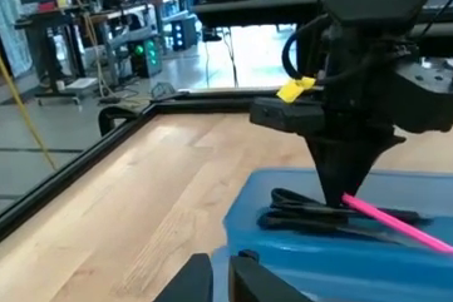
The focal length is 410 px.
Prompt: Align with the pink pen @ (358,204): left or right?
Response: right

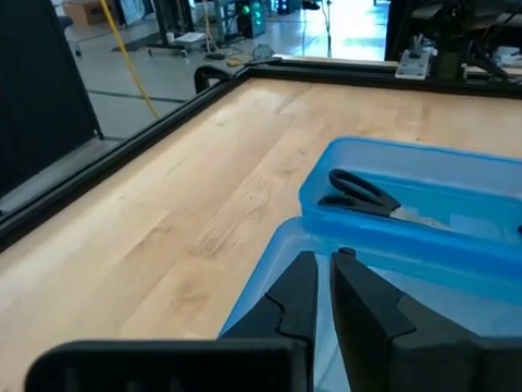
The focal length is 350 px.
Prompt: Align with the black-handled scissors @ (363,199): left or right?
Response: right

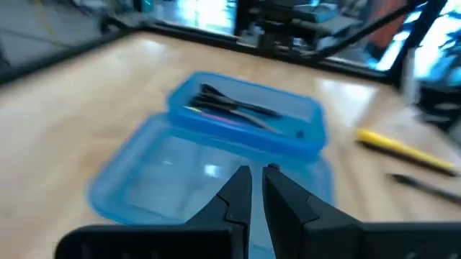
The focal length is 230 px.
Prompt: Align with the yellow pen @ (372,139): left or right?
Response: right

